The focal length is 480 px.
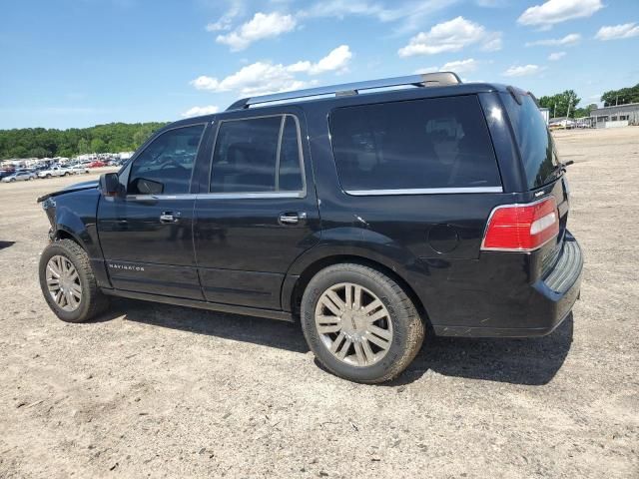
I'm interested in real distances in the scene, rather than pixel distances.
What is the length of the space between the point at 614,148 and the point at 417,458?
99.2ft

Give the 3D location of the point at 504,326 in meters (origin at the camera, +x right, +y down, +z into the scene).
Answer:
(1.08, 0.51, 2.81)

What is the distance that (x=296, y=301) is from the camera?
3.56m

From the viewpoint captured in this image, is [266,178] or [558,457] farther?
[266,178]

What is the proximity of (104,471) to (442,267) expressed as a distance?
7.05 ft

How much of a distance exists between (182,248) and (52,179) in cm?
6373

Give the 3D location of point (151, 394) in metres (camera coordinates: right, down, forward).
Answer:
(-1.15, 1.06, 3.29)

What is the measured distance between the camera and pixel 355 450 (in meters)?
2.56

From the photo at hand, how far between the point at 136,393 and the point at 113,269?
1466mm

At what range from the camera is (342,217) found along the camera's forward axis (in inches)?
122

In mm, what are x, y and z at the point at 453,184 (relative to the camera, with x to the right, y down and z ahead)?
(776, -320, 2793)

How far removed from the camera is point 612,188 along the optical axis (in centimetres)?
1185

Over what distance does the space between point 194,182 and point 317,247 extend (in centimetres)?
126

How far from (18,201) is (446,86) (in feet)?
84.3

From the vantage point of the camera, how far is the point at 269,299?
356cm

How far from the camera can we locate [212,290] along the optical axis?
12.5 feet

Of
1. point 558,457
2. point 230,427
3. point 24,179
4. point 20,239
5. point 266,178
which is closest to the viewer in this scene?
point 558,457

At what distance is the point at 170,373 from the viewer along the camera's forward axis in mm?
3588

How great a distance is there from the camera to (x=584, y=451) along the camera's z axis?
242cm

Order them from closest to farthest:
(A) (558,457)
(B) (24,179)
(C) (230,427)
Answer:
(A) (558,457) < (C) (230,427) < (B) (24,179)

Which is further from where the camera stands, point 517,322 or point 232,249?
point 232,249

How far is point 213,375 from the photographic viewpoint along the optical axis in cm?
351

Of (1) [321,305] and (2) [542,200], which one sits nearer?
(2) [542,200]
